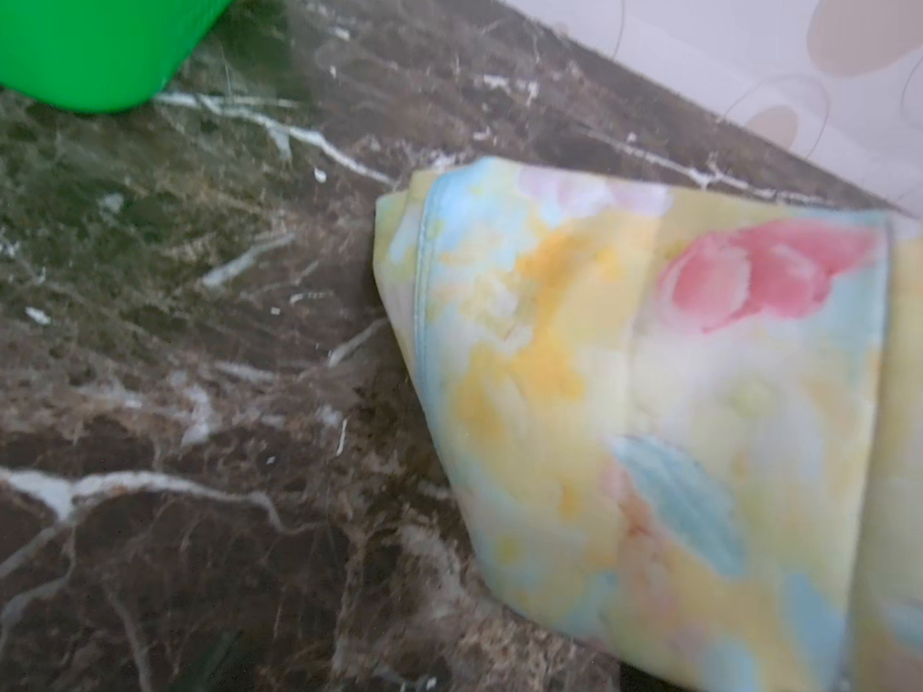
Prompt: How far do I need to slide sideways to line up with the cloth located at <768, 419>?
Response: right: 54 mm

